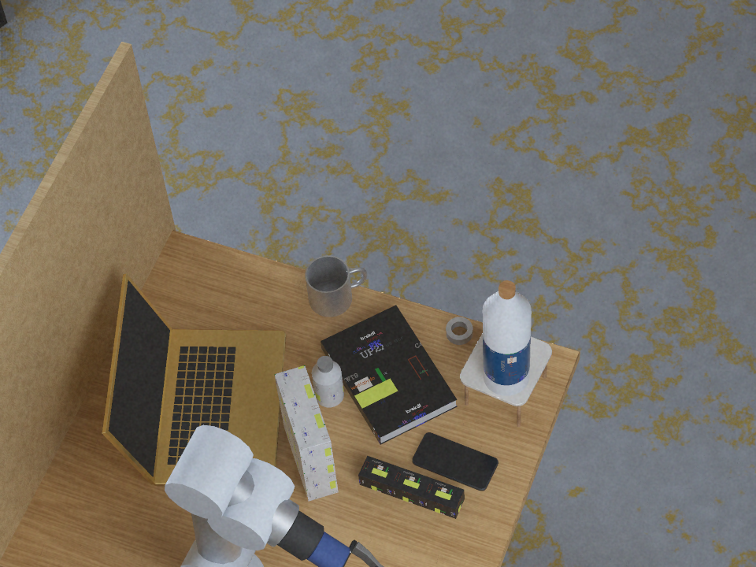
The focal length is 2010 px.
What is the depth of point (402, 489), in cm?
375.5
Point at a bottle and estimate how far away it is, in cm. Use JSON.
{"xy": [506, 340], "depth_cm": 360.9}
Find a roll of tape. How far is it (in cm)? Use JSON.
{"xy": [459, 324], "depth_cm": 398.3}
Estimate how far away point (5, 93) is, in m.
5.193
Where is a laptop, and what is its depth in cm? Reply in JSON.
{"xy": [187, 387], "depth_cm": 393.3}
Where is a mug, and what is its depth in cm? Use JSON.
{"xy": [331, 285], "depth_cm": 405.4}
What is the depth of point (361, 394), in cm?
388.6
